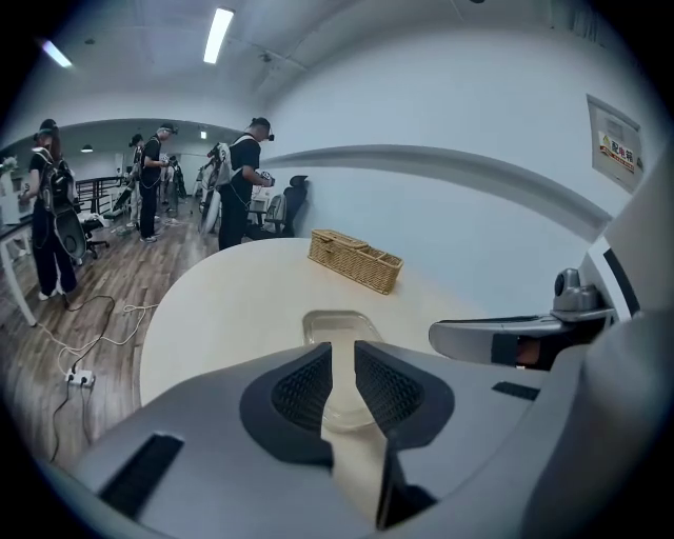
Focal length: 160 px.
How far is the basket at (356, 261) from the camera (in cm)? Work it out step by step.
Physical span ≈ 29.3 cm
Edge pixels: (311, 240), (396, 278)
Apparent span = √((396 - 311)² + (278 - 240)²) = 93 px
Distance = focal length × physical span / apparent span = 160 × 29.3 / 93 = 50.4 cm
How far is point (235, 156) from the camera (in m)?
1.09
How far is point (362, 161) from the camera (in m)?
1.32
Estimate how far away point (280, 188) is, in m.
2.37
